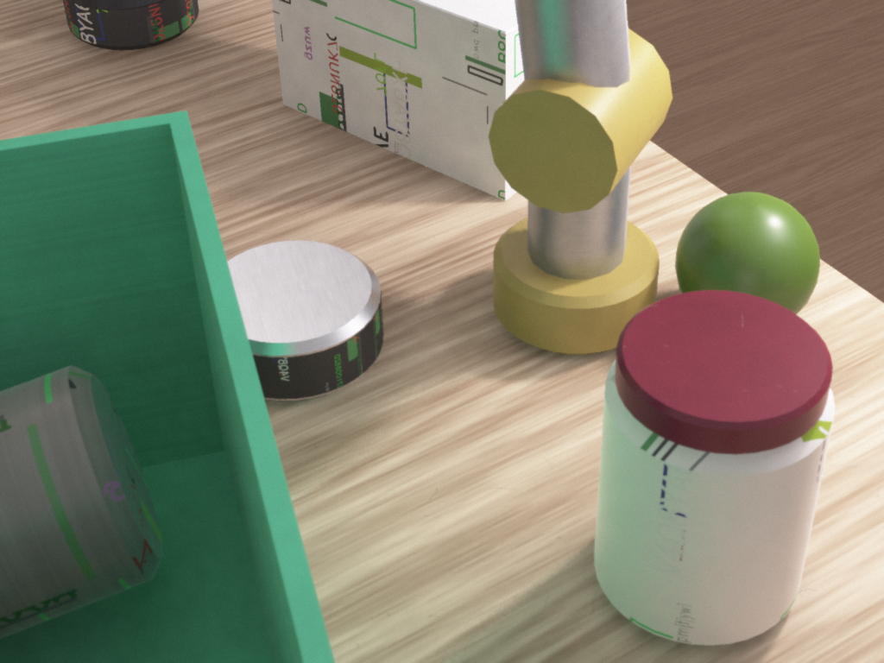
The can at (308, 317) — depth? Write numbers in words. sixty-six centimetres
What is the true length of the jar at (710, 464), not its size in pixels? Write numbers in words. thirteen centimetres
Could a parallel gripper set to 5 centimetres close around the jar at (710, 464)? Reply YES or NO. NO
